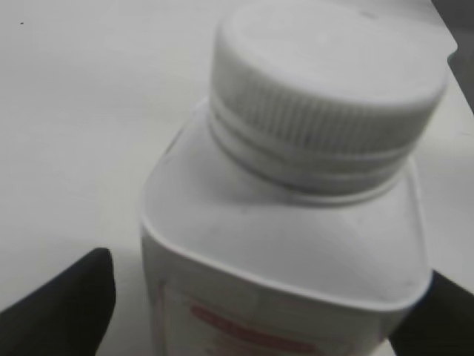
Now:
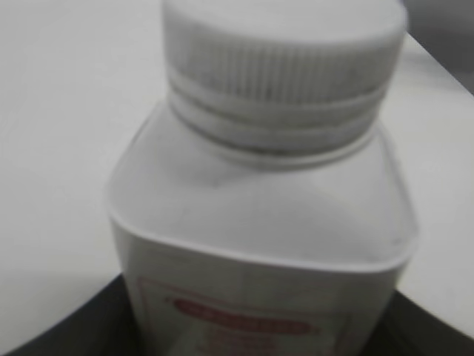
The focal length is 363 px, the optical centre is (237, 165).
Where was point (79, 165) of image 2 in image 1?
[146, 22]
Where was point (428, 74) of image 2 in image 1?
[417, 10]
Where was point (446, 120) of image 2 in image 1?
[412, 38]
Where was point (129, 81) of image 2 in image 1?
out of view
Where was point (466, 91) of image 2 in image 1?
[442, 25]
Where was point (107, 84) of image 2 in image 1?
out of view
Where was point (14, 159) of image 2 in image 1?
[106, 13]
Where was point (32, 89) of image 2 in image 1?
out of view
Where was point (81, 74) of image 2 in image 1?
out of view
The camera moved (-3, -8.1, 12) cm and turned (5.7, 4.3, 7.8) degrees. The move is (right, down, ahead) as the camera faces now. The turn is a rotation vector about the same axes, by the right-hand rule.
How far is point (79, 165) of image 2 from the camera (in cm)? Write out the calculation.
In image 1: (146, 22)
Lens distortion: small
Corrected for the turn = (146, 22) rotated by (-5.7, -4.3, -7.8) degrees = (104, 75)
Shift in y = 75 - 165 = -90 px
Pixels from centre = 75 - 165 = -90 px
Depth = (focal length * move down - pixels from centre * move ahead) / shift = (363 * (-8.1) - (-90) * 12) / (-90) = (-2940.3 - (-1080)) / (-90) = -1860.3 / (-90) = 20.7 cm
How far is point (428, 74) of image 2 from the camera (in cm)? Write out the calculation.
In image 1: (417, 10)
Lens distortion: small
Corrected for the turn = (417, 10) rotated by (-5.7, -4.3, -7.8) degrees = (360, 36)
Shift in x = 360 - 428 = -68 px
Pixels from centre = 360 - 237 = 123 px
Depth = (focal length * move right - pixels from centre * move ahead) / shift = (363 * (-3) - 123 * 12) / (-68) = (-1089 - 1476) / (-68) = -2565 / (-68) = 37.7 cm
